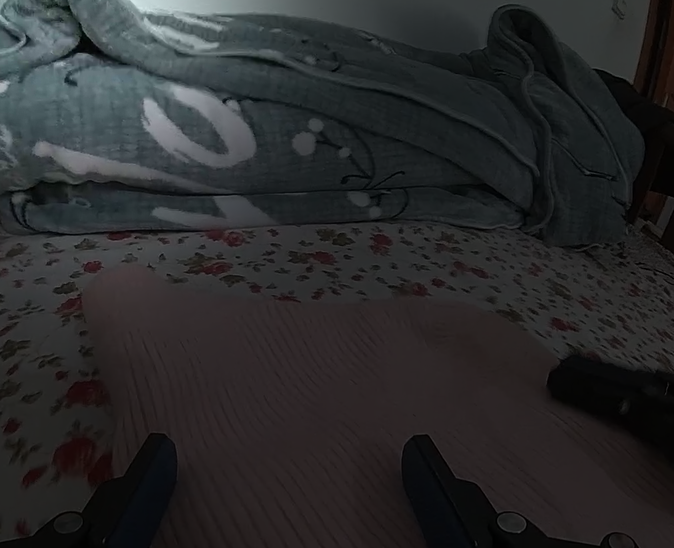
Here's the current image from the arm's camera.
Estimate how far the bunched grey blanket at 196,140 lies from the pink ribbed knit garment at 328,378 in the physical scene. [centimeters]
roughly 22.0 cm

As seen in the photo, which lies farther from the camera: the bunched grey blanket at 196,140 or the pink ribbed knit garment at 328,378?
the bunched grey blanket

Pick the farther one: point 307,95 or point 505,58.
point 505,58

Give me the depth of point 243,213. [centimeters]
roughly 32.8 cm

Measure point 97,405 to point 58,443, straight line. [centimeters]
roughly 2.7 cm

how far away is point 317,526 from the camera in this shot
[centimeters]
roughly 9.4 cm

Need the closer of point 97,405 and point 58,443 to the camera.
point 58,443

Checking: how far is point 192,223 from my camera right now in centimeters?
roughly 30.6 cm

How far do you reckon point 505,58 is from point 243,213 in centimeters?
roughly 50.5 cm

